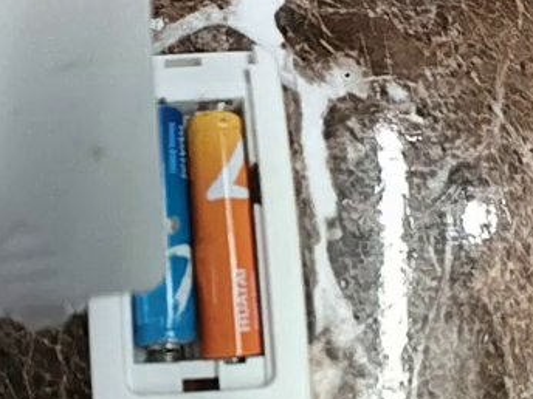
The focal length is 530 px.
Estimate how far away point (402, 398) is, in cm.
10.1
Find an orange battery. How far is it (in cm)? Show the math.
Pixel: (226, 277)
Endpoints: (213, 111), (233, 356)
Span in pixels = √((233 − 213)² + (356 − 111)²) = 246 px
Real span ≈ 4.1 cm
Distance = focal length × real span / span in pixels = 530 × 4.1 / 246 = 8.8 cm
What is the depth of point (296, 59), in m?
0.116
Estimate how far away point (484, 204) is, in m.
0.109
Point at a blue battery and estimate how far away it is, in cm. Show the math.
Pixel: (165, 313)
Endpoints: (165, 105), (165, 351)
Span in pixels = 351 − 105 = 246 px
Real span ≈ 4.2 cm
Distance = focal length × real span / span in pixels = 530 × 4.2 / 246 = 9.0 cm
